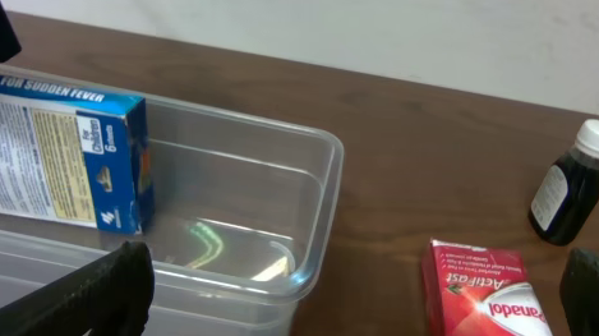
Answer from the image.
Is the red ActiFast box at (485, 318) farther from the left or right edge of the photo?
A) right B) left

B) left

Is the blue box at (51, 155) closer to the image's left edge than to its right edge?
A) no B) yes

B) yes

Suppose the image is cut in two down the middle and only the left piece is saved. Is the blue box at (51, 155) in the saved piece?
A) no B) yes

B) yes

To keep the red ActiFast box at (485, 318) in view, which half of the photo should you cover, the right or left?
A) right B) left

B) left

